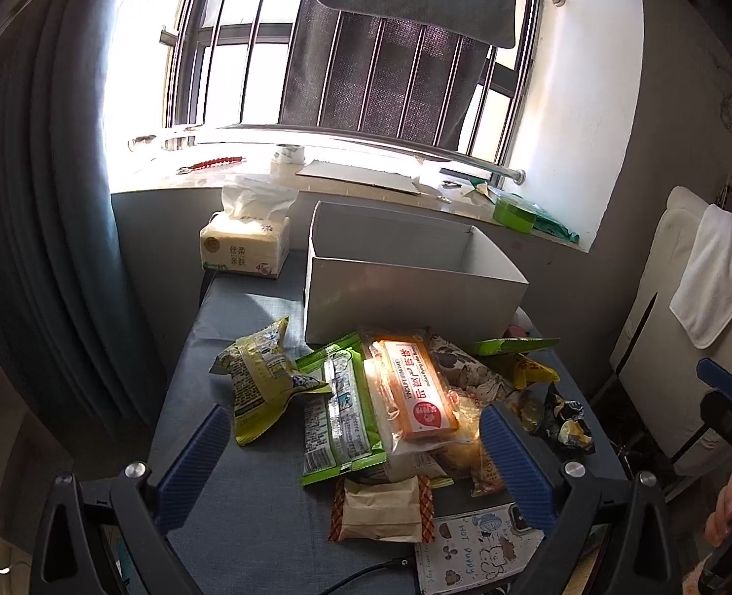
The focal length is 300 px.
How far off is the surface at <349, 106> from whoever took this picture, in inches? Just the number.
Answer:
31.8
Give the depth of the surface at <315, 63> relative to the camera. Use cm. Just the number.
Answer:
70.5
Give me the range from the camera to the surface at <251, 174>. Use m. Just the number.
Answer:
0.577
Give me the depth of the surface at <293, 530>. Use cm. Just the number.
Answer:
18.3
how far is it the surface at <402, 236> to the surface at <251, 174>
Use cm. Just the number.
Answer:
34.9
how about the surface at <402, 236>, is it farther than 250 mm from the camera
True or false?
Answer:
True
